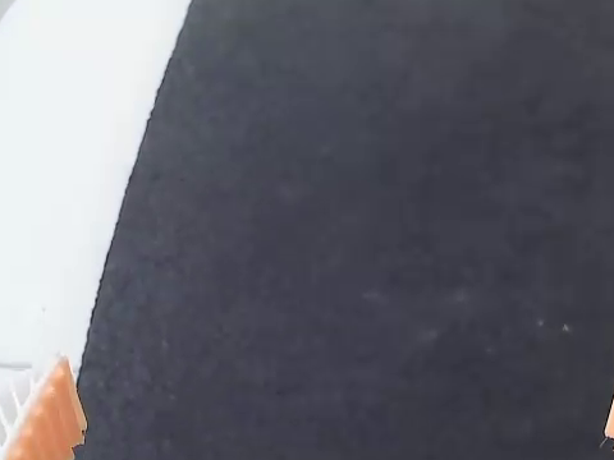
the point at (450, 196) to the point at (312, 398) straight line (inches) ... 6.9
the point at (482, 431)-to-point at (562, 3) depth gap (inches) ... 10.0
the point at (3, 180) rearward offset from the point at (312, 398) (inches) ... 6.3
the point at (546, 3) camera range (inches) ... 24.6
depth at the point at (450, 196) (inches) ... 19.0
the point at (259, 12) camera distance (inches) ... 25.5
est. distance the point at (259, 12) to the point at (562, 3) (inches) ... 11.7
